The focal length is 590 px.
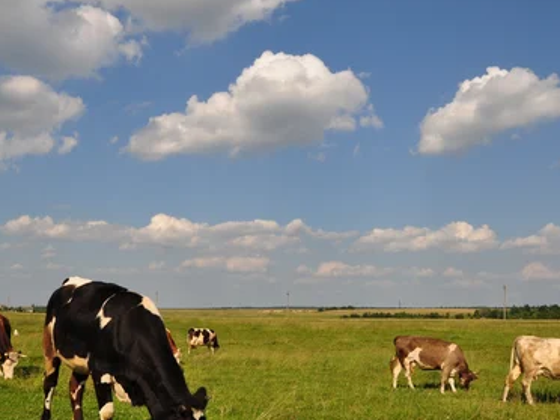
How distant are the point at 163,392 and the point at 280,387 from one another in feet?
37.8

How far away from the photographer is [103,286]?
9.58m

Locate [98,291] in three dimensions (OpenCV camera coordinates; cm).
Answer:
(-296, 134, 944)

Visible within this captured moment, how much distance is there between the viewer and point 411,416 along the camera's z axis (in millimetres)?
14305

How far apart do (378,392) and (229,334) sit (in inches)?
1336

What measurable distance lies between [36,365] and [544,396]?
18299mm

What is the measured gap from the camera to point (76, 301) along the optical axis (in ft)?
31.0

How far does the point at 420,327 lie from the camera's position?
2495 inches

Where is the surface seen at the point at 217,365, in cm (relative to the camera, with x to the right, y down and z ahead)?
(-291, 720, 2716)

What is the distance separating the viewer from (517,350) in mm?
19463

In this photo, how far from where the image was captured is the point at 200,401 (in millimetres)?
7949

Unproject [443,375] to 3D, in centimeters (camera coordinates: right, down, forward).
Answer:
(558, 573, 2086)

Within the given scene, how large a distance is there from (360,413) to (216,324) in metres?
51.3

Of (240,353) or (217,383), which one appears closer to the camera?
(217,383)

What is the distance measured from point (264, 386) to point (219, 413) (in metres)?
6.90

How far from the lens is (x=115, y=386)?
28.3 feet

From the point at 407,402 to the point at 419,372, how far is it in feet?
37.1

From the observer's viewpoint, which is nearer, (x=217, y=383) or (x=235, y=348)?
(x=217, y=383)

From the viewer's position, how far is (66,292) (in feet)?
32.7

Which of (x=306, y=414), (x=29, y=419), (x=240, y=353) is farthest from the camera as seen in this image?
(x=240, y=353)

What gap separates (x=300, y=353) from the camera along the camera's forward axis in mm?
32734

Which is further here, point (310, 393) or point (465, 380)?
point (465, 380)

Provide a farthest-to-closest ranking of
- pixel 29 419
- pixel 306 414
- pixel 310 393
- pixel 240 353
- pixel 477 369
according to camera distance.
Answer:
1. pixel 240 353
2. pixel 477 369
3. pixel 310 393
4. pixel 306 414
5. pixel 29 419
